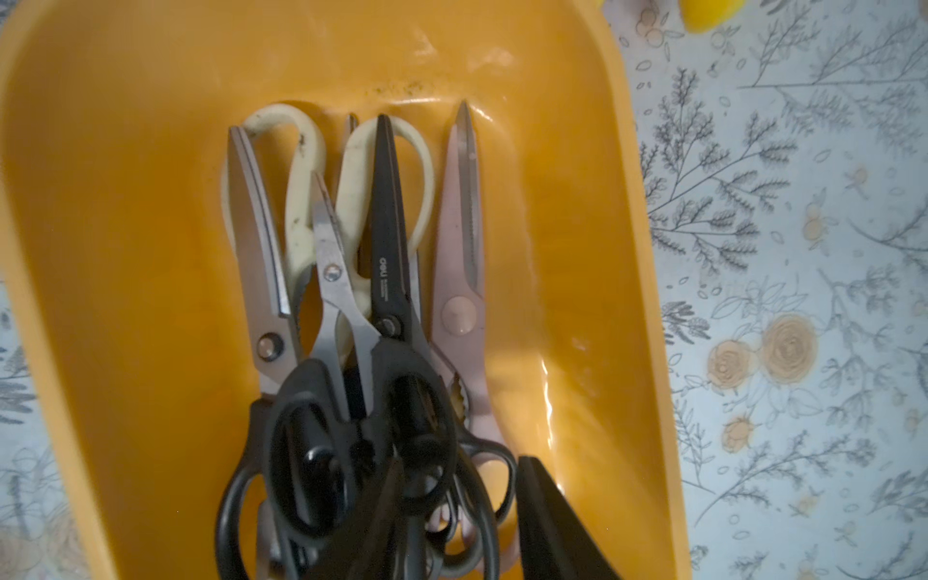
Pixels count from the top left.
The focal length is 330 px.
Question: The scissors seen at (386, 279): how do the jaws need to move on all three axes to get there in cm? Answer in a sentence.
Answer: To bring the fingertips to the scissors seen at (386, 279), the gripper must move 2.7 cm to the left, 3.8 cm up and 4.4 cm forward.

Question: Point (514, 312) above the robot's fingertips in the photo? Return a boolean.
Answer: True.

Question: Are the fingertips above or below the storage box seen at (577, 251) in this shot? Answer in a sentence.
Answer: The fingertips appear below the storage box seen at (577, 251) in the shot.

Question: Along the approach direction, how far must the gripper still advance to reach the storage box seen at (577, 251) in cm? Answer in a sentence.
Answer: The approach depth from the fingertips to the storage box seen at (577, 251) is about 5.7 cm.

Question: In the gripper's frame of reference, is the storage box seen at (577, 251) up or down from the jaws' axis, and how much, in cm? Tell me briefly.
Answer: You'd move 4.4 cm up.

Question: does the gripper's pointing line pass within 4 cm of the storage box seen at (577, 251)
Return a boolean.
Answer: False

